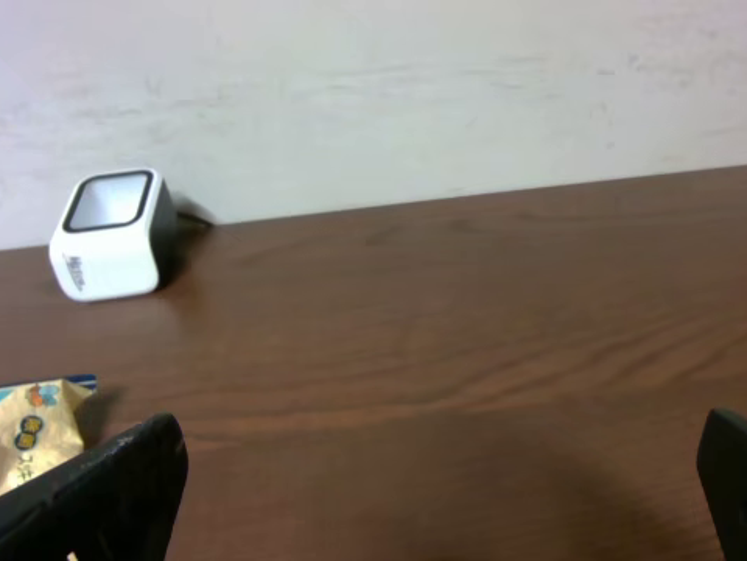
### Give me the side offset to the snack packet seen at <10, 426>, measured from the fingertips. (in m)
left: 0.237 m

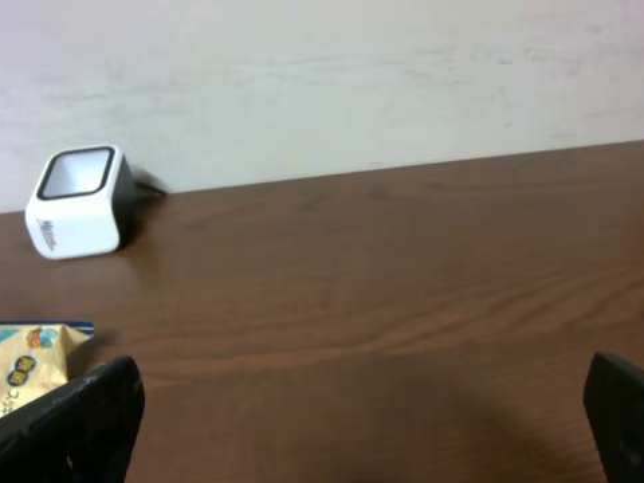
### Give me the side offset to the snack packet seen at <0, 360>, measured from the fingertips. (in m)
left: 0.235 m

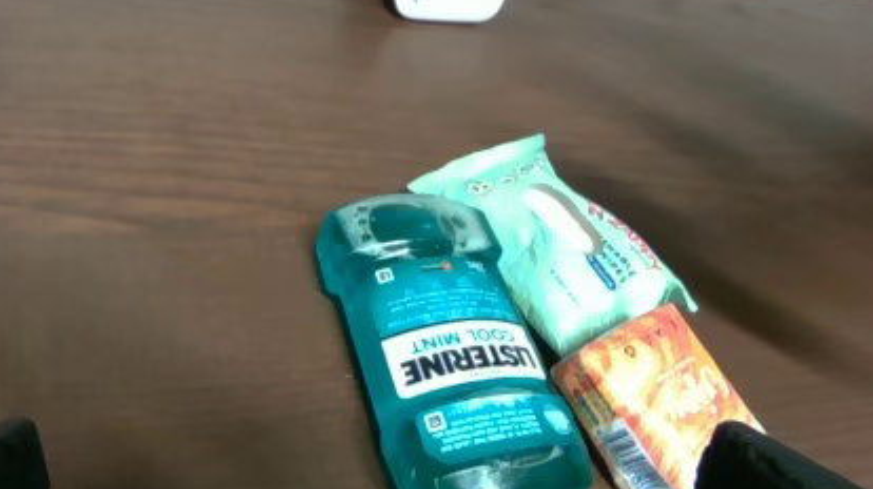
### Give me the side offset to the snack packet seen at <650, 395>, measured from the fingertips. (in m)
right: 0.099 m

